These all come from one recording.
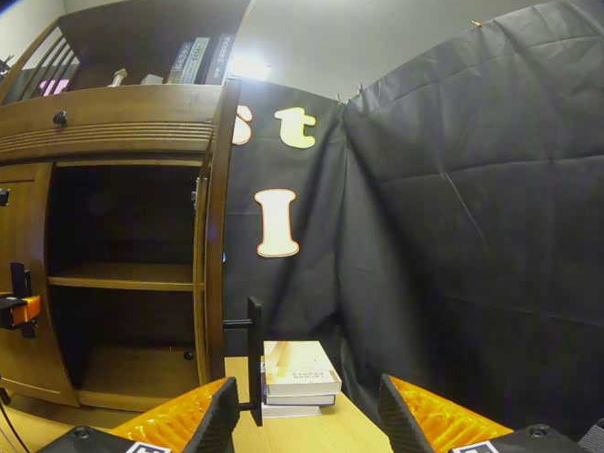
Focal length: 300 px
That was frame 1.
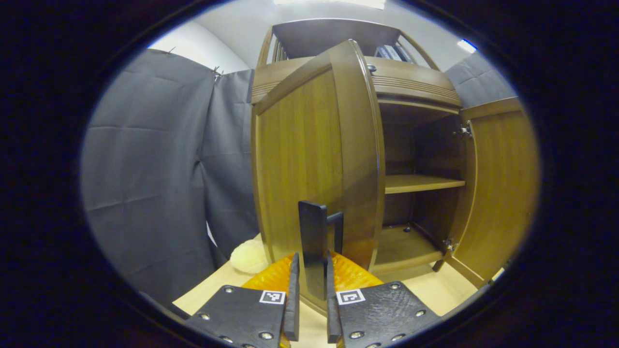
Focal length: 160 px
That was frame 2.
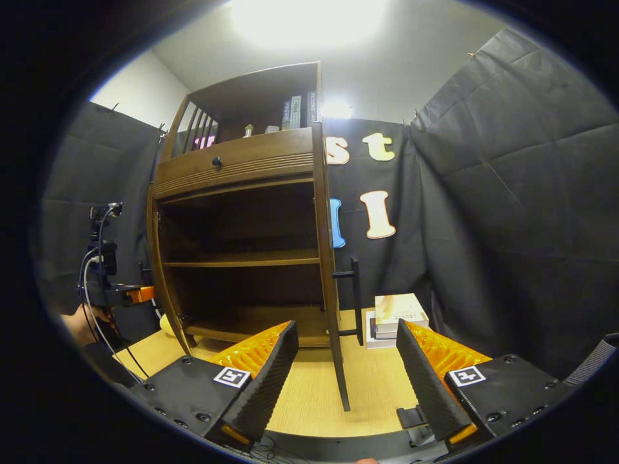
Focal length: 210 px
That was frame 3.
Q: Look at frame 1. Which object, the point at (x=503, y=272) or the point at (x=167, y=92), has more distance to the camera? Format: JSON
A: {"result": "point at (x=503, y=272)"}
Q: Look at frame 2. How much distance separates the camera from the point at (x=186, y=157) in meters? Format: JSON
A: {"result_m": 0.291}
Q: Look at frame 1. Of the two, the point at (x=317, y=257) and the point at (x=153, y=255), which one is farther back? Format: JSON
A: {"result": "point at (x=317, y=257)"}
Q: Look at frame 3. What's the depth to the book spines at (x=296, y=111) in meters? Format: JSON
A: {"result_m": 0.123}
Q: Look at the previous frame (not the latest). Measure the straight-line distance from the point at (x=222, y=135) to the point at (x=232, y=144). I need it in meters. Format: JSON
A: {"result_m": 0.044}
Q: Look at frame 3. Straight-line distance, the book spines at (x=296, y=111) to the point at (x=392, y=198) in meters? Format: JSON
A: {"result_m": 0.148}
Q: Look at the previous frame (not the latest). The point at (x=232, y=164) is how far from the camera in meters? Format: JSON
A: {"result_m": 0.363}
